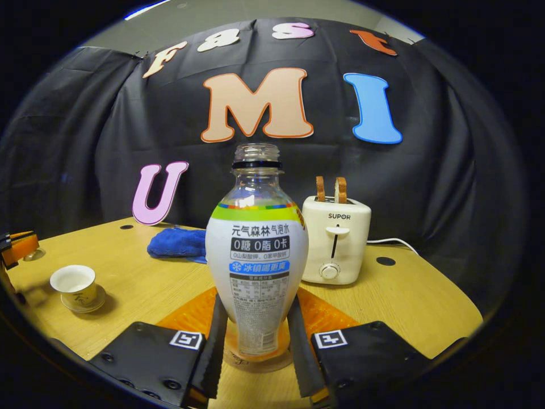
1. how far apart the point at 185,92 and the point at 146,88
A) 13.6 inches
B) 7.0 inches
A
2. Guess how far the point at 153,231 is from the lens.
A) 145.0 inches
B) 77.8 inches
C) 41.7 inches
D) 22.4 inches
D
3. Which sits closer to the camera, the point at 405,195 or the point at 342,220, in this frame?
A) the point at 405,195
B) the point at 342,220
B
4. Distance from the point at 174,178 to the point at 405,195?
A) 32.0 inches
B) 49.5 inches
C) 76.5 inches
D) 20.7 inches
A
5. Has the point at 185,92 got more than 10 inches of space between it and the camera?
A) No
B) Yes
B
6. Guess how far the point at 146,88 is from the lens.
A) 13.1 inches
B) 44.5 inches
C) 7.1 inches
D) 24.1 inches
D
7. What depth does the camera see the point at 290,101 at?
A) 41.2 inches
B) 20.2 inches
B
